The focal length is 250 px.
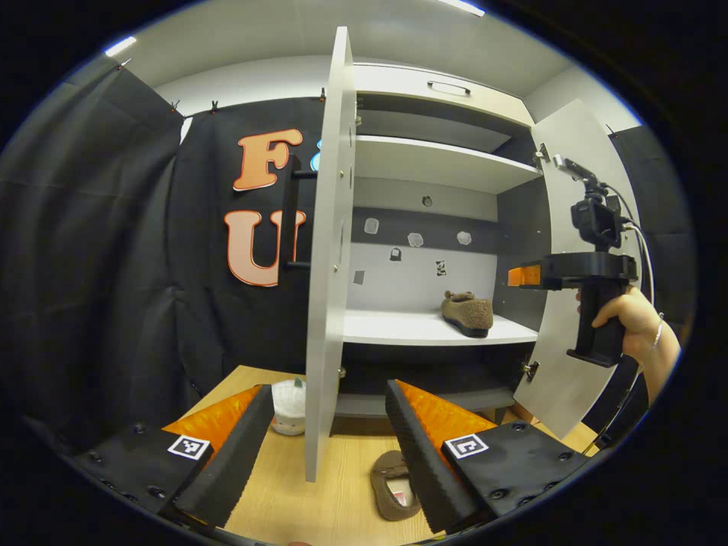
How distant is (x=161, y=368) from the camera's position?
0.678 metres

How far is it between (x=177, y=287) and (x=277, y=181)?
2.233ft

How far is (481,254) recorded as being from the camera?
2.512 ft

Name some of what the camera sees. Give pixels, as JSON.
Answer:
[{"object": "desk", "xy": [330, 500]}]

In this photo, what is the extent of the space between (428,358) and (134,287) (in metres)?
1.093

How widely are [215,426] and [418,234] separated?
76.7 centimetres

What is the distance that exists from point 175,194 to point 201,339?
78.1cm

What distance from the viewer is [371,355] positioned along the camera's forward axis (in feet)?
2.260

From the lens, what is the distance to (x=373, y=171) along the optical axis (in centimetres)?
68.5

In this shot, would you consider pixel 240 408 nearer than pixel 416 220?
Yes

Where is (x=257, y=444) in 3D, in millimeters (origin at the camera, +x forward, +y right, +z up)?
(89, -52, -104)

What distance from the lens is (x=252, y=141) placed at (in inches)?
34.92

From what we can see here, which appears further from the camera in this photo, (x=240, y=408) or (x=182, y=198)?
(x=182, y=198)

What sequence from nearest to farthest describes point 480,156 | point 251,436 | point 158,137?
point 251,436 < point 480,156 < point 158,137

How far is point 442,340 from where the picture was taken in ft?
1.499

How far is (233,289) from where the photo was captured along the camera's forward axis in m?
0.927

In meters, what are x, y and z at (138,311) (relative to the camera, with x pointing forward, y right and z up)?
(0.622, -0.857, -0.169)

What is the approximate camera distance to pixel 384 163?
2.014 feet
